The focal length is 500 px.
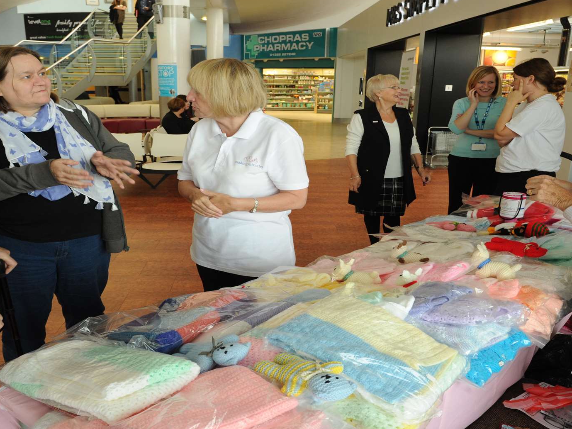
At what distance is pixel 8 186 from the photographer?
1.86m

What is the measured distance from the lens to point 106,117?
41.2 ft

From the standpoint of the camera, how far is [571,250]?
1.95m

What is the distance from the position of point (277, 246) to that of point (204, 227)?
0.32 meters

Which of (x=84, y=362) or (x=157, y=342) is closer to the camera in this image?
(x=84, y=362)

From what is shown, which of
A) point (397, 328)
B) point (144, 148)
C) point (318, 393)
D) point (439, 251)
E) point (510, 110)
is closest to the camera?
point (318, 393)

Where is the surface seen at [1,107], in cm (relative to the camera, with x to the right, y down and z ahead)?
(-104, -39, 193)

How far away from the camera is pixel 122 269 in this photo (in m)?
4.24

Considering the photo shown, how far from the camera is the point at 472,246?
2024 millimetres

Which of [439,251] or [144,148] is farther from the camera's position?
[144,148]

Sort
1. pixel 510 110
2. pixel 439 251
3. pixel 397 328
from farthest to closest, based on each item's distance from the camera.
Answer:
pixel 510 110 → pixel 439 251 → pixel 397 328

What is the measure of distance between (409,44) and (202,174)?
1273 centimetres

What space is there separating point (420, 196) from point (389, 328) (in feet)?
19.3

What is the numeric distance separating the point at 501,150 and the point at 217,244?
2.22 metres

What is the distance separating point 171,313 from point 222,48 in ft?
51.0

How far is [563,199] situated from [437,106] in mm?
9472

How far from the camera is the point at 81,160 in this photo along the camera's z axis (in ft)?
6.77

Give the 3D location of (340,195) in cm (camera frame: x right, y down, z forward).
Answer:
(78, -27, 706)

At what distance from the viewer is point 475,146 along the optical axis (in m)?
3.81

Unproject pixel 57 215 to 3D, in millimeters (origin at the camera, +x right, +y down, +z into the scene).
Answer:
(-874, 5, 1998)

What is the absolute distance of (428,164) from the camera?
31.9 ft

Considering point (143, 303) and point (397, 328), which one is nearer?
point (397, 328)

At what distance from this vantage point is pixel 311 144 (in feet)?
43.8
